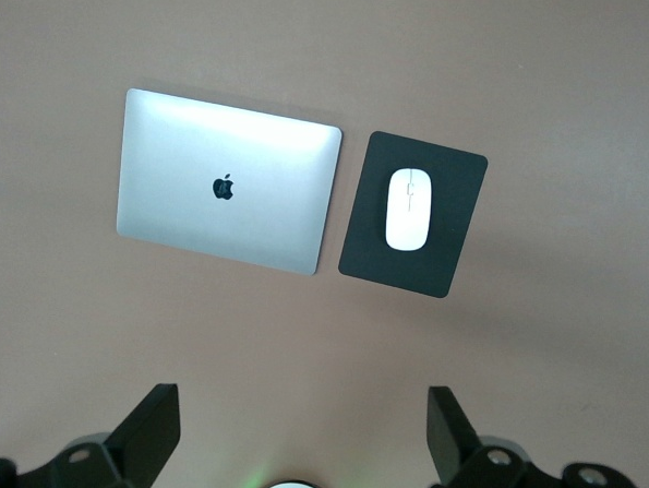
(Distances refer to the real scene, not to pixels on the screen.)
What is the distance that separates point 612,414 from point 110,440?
29.43 inches

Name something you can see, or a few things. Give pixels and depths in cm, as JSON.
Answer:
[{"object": "white oval mouse", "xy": [408, 209], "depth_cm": 56.6}]

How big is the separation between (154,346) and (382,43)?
0.562 metres

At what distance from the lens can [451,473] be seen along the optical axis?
0.390ft

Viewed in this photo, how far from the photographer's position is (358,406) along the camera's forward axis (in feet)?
2.179

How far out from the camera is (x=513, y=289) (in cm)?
60.6

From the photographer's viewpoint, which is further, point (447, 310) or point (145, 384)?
point (145, 384)

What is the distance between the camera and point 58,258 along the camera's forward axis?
653 mm

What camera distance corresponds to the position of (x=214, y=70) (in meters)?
0.578

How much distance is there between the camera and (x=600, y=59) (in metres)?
0.536

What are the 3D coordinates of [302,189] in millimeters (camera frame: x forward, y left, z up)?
(591, 30, 76)

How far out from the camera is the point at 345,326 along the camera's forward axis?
25.15 inches

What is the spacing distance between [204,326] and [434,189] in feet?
1.321

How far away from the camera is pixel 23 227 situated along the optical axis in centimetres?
64.7

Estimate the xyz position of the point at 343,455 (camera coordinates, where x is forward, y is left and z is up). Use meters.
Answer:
(0.684, -0.030, -0.346)

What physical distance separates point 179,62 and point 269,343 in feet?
1.391

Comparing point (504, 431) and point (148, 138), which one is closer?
point (148, 138)

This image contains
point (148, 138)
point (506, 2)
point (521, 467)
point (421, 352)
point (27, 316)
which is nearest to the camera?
point (521, 467)
